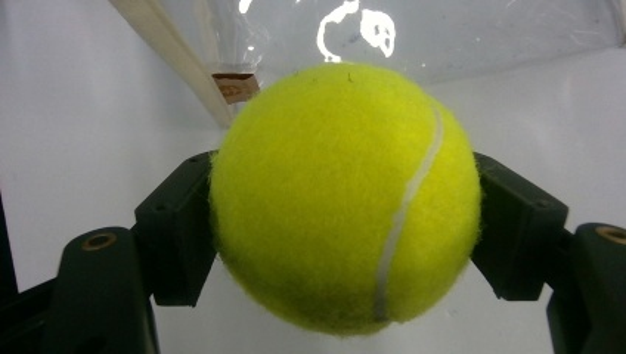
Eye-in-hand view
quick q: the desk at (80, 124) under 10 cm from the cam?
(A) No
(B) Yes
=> (A) No
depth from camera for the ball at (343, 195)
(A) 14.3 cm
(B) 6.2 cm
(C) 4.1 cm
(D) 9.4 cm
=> (B) 6.2 cm
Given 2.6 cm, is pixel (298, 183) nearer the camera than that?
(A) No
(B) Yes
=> (A) No
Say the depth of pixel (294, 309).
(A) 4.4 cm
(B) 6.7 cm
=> (B) 6.7 cm
